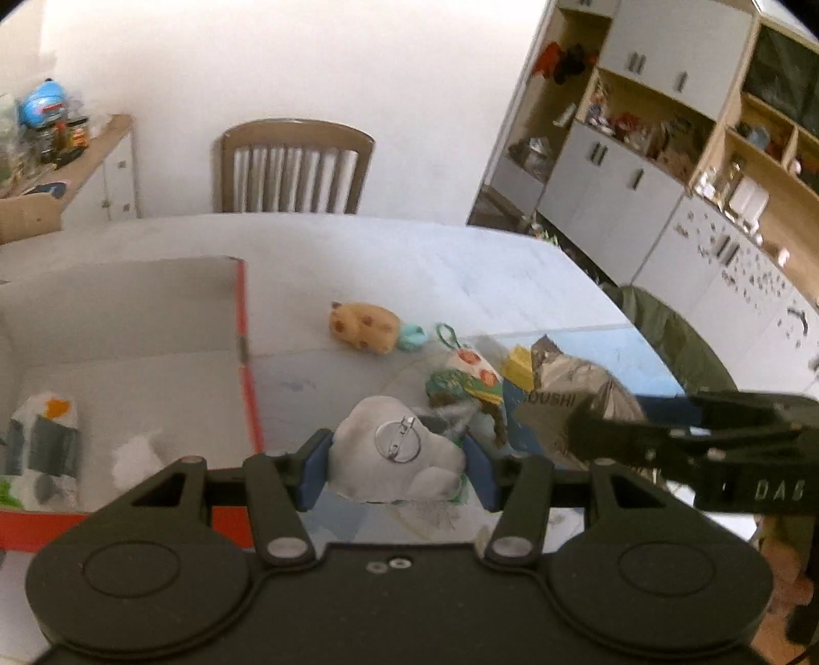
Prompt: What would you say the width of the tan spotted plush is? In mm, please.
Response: The tan spotted plush has a width of 47 mm.

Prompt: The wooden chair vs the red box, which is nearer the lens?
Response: Of the wooden chair and the red box, the lower depth value goes to the red box.

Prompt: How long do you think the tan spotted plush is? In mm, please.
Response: In the real world, the longest dimension of the tan spotted plush is about 73 mm.

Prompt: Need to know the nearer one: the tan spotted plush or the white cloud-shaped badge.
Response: Comparing the tan spotted plush and the white cloud-shaped badge, the smaller distance from the camera belongs to the white cloud-shaped badge.

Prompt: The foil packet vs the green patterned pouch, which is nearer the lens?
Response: From the camera's viewpoint, the closer of the foil packet and the green patterned pouch is the foil packet.

